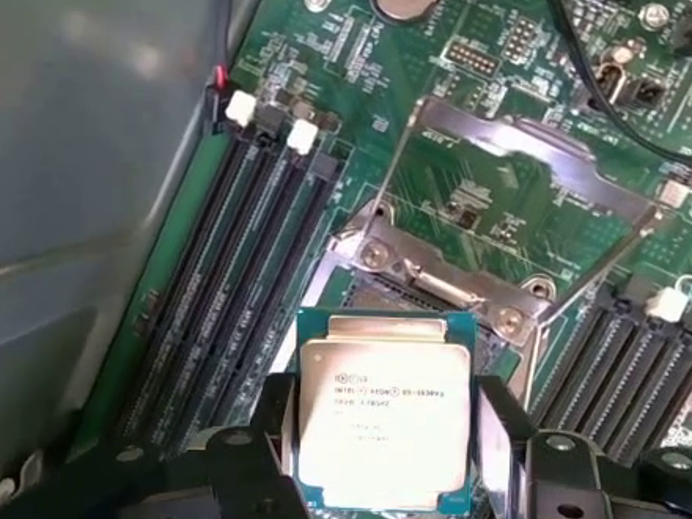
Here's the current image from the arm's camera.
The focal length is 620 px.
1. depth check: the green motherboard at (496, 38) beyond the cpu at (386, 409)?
yes
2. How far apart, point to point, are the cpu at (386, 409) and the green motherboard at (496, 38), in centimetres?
11.7 centimetres
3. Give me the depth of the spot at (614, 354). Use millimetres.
194 millimetres
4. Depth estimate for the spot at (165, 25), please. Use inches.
5.9 inches
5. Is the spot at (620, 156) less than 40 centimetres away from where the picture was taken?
yes
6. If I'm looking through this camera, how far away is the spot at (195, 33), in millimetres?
169 millimetres
